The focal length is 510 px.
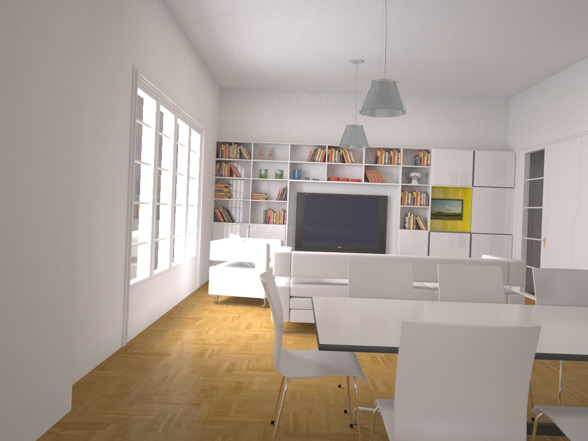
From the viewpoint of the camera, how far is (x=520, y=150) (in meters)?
8.84

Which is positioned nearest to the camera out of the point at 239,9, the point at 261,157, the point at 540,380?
the point at 540,380

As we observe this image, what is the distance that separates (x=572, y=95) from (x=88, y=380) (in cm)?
711

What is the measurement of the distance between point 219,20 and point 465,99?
17.4 feet

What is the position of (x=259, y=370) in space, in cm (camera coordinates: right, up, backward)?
(-28, -128, -406)

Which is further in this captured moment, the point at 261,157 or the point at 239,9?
the point at 261,157

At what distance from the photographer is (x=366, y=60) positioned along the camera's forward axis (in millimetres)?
7403

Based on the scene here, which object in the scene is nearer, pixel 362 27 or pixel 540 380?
pixel 540 380

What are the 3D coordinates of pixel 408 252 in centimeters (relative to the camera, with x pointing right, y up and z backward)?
(204, -76, -907)

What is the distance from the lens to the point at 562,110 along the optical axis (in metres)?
7.50

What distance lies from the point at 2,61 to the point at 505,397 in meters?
2.50

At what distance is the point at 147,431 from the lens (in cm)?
289

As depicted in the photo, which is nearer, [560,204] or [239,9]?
[239,9]

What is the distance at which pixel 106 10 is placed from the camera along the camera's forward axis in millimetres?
3923

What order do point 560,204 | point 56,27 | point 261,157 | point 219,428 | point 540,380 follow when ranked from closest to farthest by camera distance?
1. point 56,27
2. point 219,428
3. point 540,380
4. point 560,204
5. point 261,157

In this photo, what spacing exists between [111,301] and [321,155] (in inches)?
219

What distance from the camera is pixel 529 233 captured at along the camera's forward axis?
29.0 ft

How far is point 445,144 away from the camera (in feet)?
31.0

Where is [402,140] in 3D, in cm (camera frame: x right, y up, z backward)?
(201, 128, -946)

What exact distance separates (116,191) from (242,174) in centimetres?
515

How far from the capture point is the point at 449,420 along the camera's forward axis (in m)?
1.79

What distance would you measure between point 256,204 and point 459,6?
16.8 feet

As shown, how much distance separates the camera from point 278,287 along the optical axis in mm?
5280
